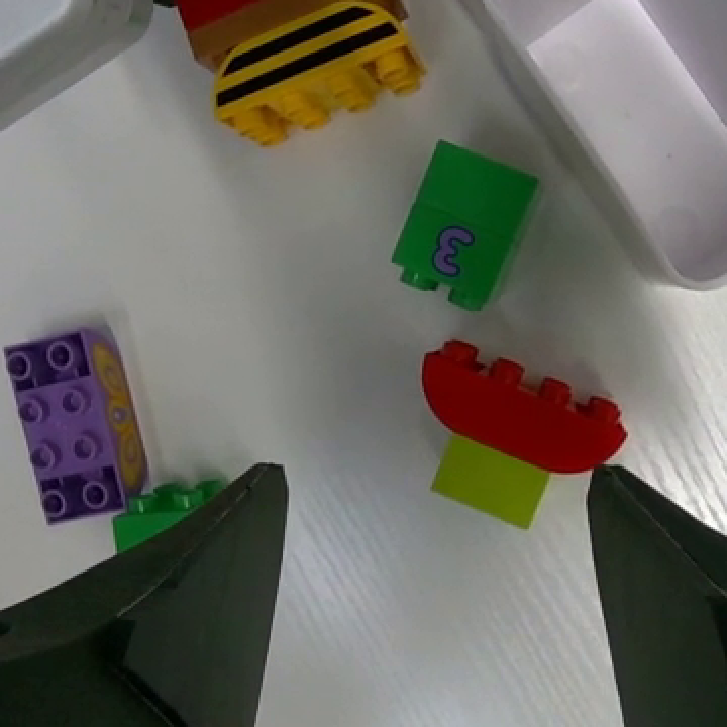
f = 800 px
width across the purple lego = 3.5 cm
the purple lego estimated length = 6.0 cm
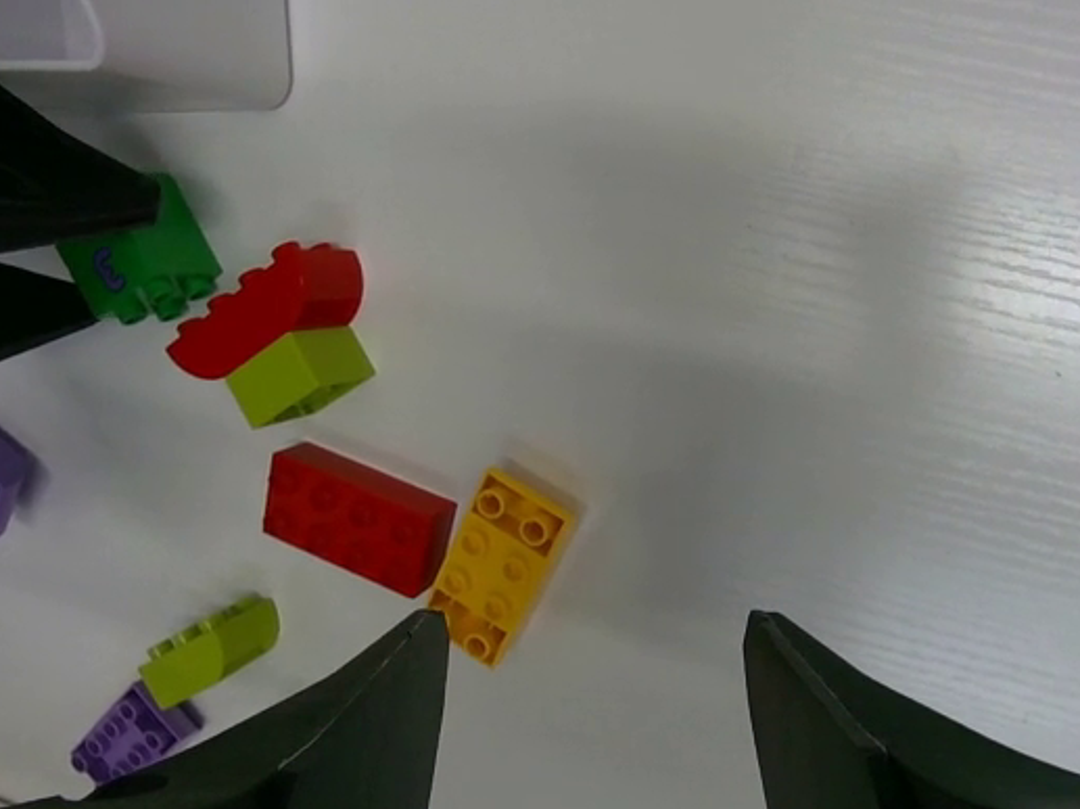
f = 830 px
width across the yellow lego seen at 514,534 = 3.3 cm
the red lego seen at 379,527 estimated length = 6.6 cm
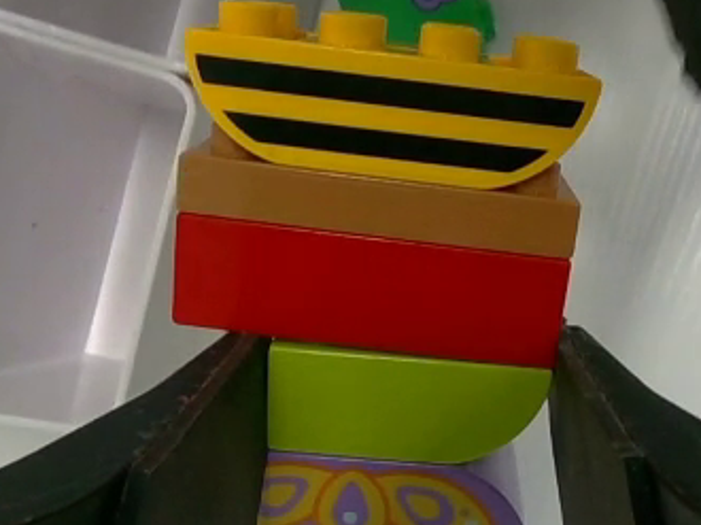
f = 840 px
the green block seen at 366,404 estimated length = 4.3 cm
